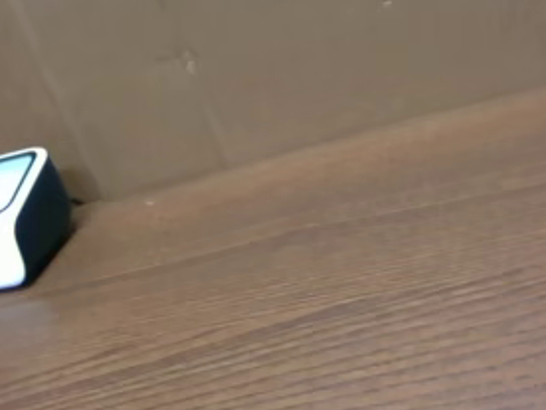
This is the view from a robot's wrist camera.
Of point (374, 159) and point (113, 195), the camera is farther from point (113, 195).
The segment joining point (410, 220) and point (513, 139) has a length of 12 cm.
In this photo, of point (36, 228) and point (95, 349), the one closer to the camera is point (95, 349).
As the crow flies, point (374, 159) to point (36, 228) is 31 cm.
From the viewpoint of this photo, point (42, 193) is 60 cm away.
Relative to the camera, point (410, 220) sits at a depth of 47 cm.
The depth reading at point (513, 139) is 52 cm.
